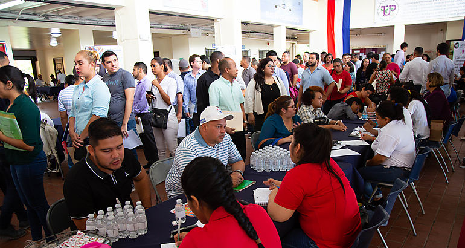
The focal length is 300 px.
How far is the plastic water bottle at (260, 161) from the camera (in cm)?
260.4
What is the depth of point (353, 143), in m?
3.520
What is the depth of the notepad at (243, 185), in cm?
225.4
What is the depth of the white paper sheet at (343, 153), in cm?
312.3
